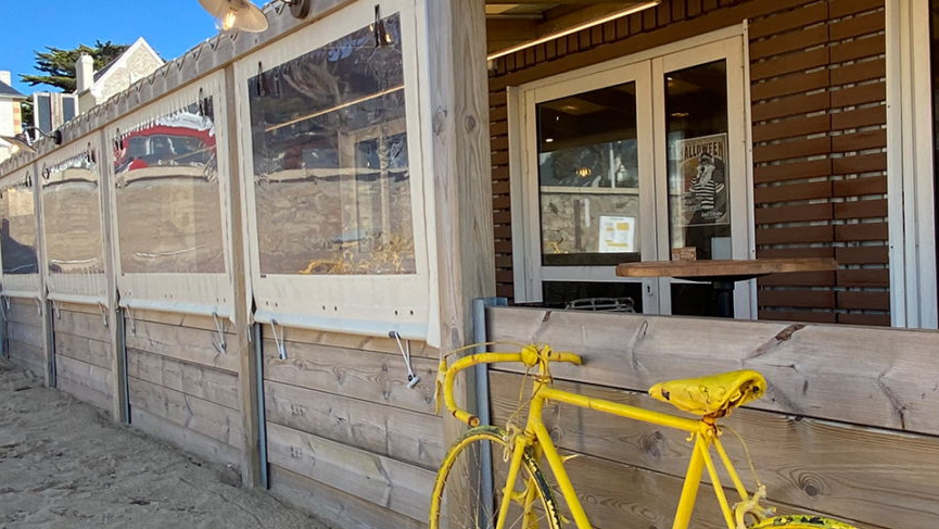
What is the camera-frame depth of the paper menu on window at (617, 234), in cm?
459.0
